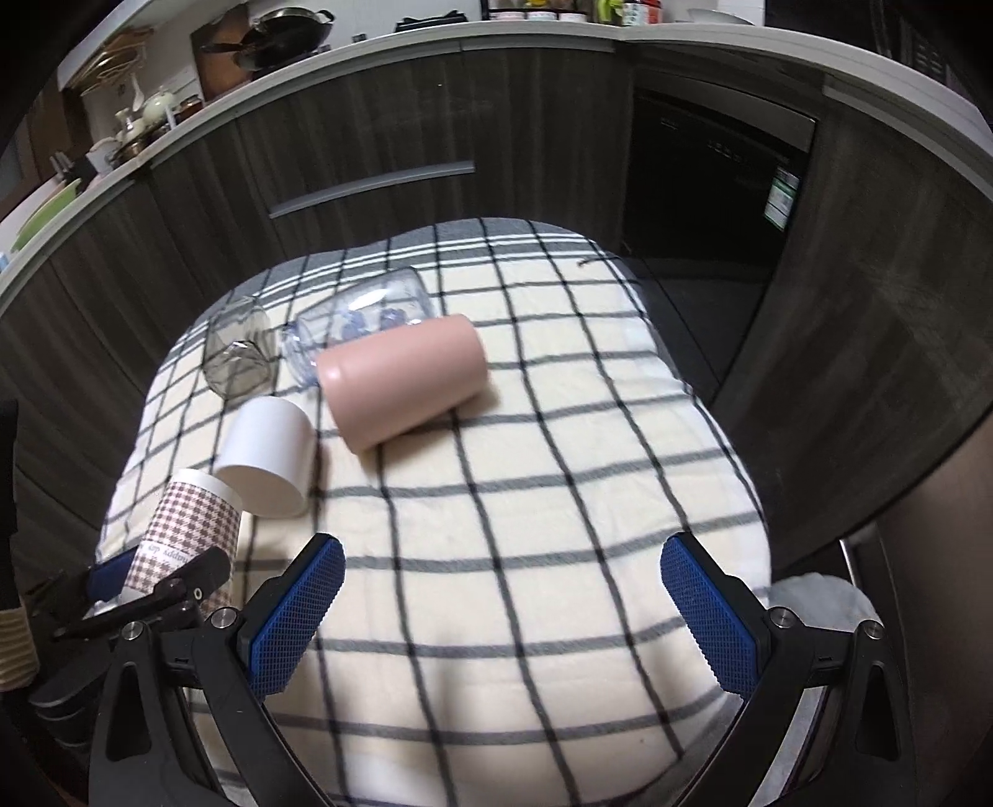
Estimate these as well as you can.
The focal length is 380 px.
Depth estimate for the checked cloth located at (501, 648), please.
around 18.0 centimeters
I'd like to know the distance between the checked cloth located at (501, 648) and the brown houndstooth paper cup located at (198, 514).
around 17.8 centimeters
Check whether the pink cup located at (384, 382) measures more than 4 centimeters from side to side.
yes
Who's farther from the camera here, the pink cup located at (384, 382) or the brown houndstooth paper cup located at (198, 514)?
the pink cup
